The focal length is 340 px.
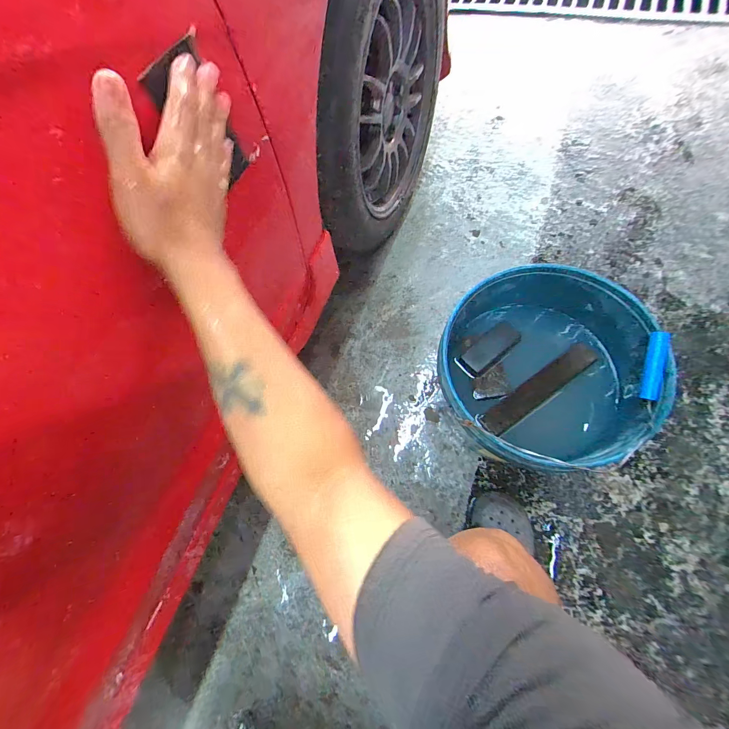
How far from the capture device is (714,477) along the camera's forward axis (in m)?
0.708

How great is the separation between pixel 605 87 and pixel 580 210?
603 millimetres

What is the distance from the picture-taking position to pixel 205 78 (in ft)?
0.987

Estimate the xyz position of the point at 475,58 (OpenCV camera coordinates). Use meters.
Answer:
(0.401, -1.098, 1.216)

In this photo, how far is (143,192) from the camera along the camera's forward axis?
250 mm

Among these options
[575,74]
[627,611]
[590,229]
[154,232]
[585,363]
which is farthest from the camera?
[575,74]

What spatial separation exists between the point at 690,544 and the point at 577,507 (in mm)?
214

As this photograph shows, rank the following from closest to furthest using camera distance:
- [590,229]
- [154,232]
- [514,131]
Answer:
[154,232] → [590,229] → [514,131]

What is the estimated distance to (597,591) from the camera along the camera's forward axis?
0.674 m

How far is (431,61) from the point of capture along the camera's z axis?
828mm

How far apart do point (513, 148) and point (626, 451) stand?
3.307 ft

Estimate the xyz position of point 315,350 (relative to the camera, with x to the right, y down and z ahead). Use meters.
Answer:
(-0.126, -0.036, 0.876)

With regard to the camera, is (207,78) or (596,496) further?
(596,496)

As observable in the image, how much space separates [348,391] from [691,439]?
76.5cm

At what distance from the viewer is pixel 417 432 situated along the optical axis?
794 mm

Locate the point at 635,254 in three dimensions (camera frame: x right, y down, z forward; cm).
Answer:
(73.3, -29.6, 91.5)

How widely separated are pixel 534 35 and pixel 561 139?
0.631 meters

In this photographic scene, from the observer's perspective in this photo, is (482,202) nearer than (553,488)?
No

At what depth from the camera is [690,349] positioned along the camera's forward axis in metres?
0.845

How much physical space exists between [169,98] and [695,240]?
1.249 m

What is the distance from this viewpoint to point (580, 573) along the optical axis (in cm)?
68.7

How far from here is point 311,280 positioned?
642 millimetres

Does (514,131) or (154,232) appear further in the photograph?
(514,131)
